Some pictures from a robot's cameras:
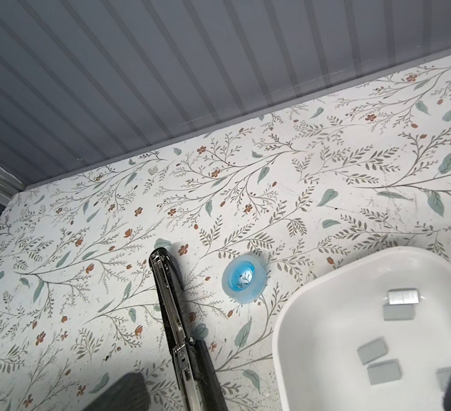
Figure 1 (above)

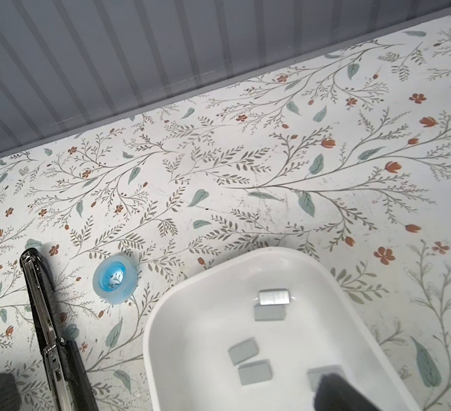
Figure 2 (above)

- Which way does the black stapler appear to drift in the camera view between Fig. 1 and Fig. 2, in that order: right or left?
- left
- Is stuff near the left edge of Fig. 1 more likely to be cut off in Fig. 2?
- yes
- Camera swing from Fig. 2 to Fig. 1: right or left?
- left
